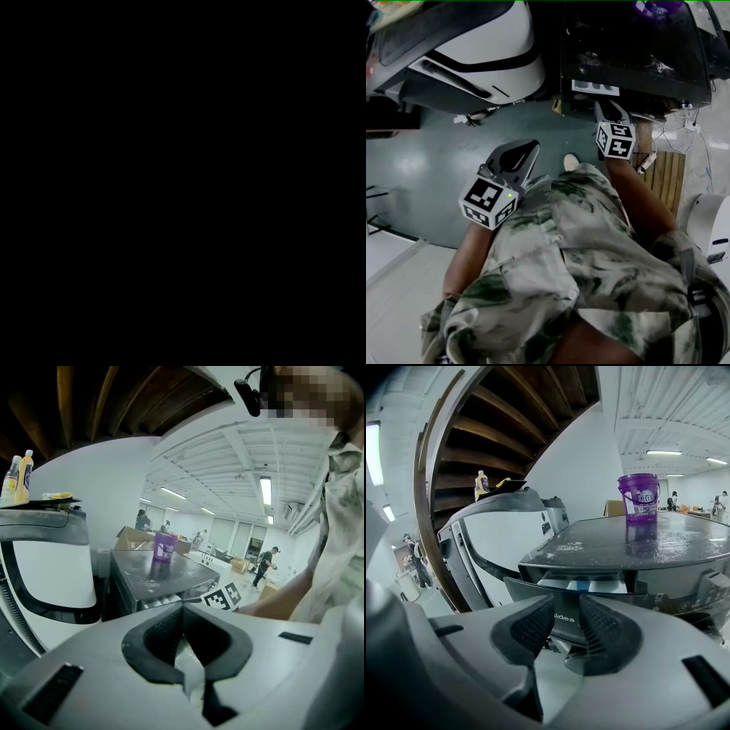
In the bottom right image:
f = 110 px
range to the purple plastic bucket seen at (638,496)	27.5cm
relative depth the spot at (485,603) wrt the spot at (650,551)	42.3cm
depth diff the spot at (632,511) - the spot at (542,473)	-110.7cm
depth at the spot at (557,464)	131.1cm
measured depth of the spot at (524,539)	46.0cm
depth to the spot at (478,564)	46.2cm
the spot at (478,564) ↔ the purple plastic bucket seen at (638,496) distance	71.0cm
